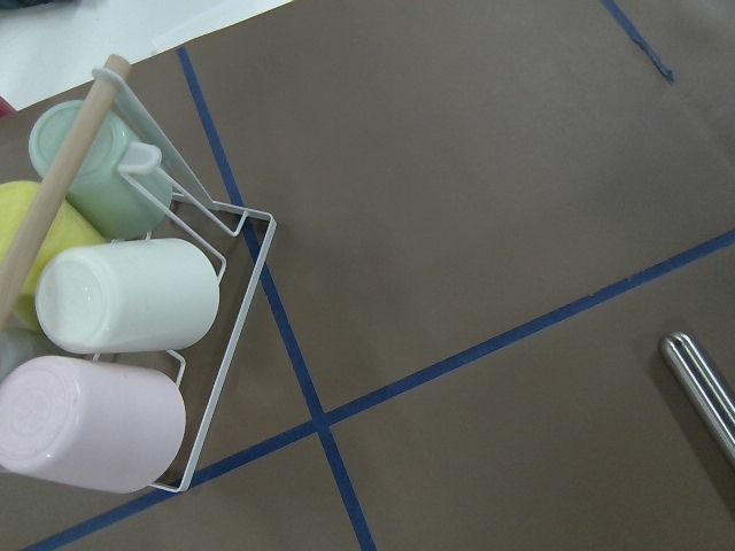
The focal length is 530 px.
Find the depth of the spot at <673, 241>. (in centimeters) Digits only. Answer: 43.3
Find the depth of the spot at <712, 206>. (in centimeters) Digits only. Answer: 44.1
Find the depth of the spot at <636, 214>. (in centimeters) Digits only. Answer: 44.4
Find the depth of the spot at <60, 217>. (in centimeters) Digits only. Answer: 31.2
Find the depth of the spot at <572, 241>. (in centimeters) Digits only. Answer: 44.0
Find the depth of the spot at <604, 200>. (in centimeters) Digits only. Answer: 45.0
